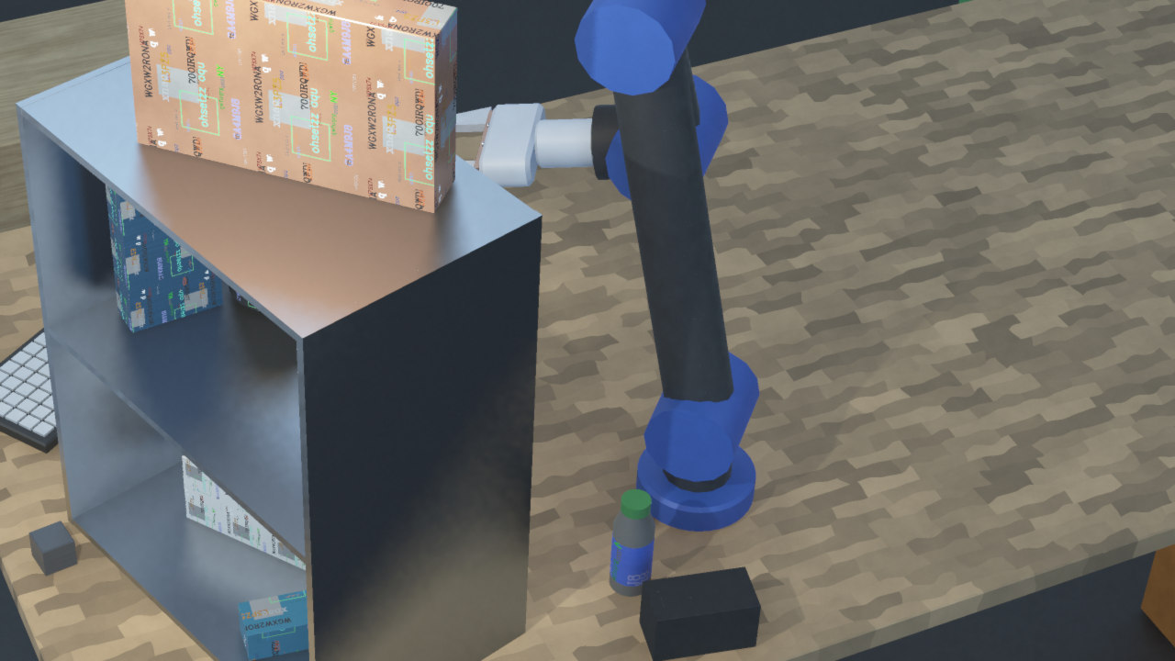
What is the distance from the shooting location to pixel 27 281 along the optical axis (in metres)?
2.88

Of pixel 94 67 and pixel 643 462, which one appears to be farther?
pixel 94 67

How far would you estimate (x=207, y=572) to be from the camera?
8.279 feet

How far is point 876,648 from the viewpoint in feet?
11.74

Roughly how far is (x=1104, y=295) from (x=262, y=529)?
105.9cm

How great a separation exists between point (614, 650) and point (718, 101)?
0.55 m

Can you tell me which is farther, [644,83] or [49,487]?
[49,487]

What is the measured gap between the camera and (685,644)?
246.1cm

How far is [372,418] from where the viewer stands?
2.13 m

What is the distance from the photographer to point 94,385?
2493mm

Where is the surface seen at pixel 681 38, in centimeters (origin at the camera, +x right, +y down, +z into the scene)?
(8.6, -26.7, 227.4)

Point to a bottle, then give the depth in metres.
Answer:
(632, 543), 2.487 metres

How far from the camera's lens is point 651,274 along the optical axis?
2449 millimetres

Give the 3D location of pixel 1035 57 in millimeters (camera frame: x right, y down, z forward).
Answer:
(598, -365, 3329)

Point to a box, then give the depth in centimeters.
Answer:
(304, 90), 211.0 centimeters

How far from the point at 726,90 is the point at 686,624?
100.0cm

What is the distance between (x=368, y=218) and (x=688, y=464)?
1.853ft

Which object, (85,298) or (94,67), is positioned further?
(94,67)

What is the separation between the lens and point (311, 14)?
2058 mm
